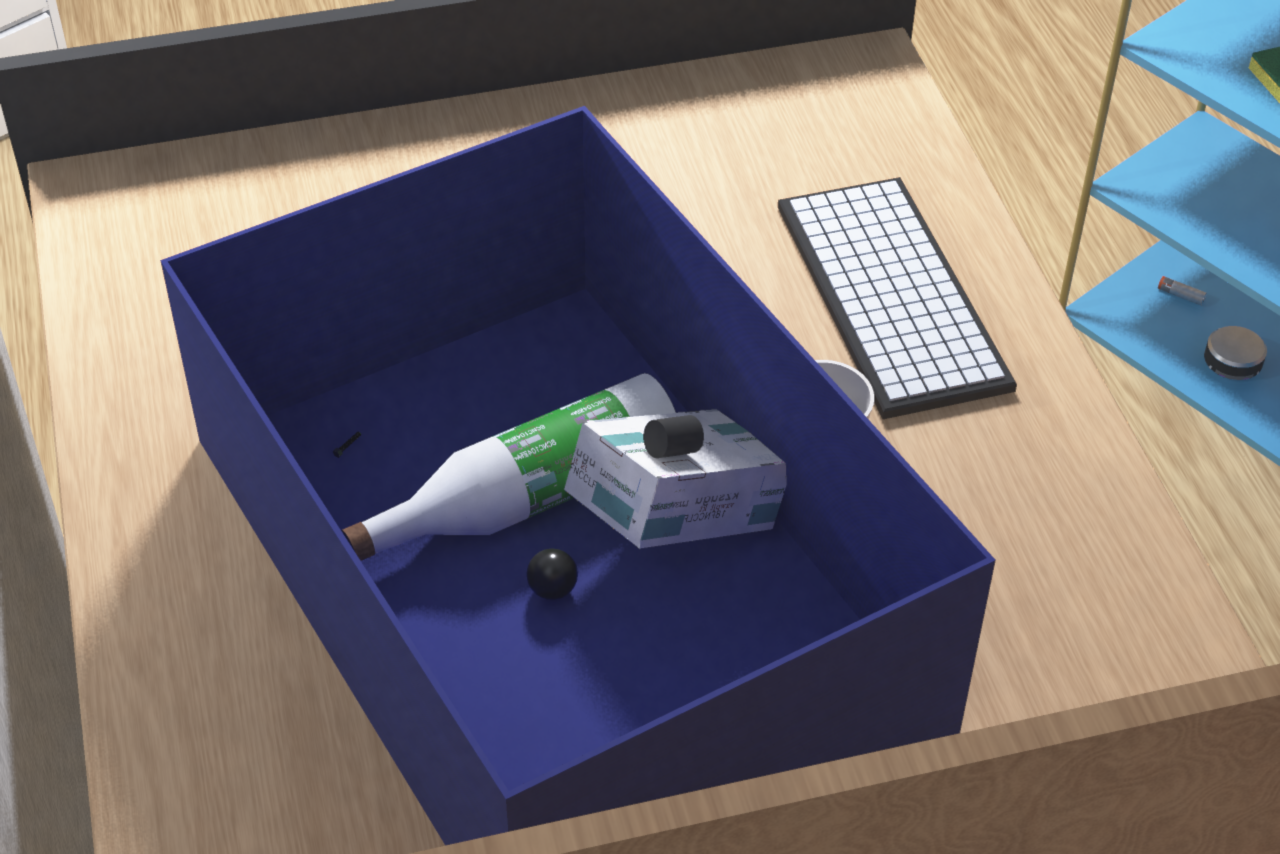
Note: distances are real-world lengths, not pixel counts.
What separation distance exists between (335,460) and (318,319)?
12.6cm

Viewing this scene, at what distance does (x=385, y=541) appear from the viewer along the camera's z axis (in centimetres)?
175.8

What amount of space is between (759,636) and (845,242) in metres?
0.479

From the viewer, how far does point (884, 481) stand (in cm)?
162.3

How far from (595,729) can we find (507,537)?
8.39 inches

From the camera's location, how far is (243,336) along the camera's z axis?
1.832 m

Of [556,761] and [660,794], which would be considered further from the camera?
[556,761]

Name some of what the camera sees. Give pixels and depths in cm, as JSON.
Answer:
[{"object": "bottle", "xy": [505, 473], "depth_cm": 177.3}, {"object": "cylinder", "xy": [673, 436], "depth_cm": 169.7}]

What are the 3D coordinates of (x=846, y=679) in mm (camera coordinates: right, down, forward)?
(149, 182, 1524)

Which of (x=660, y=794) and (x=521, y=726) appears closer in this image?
(x=660, y=794)

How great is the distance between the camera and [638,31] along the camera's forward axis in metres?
2.230

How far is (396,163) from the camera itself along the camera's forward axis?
215.7 centimetres

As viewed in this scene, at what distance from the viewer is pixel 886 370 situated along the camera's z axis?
6.355 feet

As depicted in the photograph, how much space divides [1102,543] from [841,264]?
15.49 inches

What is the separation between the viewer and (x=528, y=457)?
1.782 m

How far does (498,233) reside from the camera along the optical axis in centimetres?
191.5

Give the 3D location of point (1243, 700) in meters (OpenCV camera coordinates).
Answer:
(0.340, 0.154, 1.192)
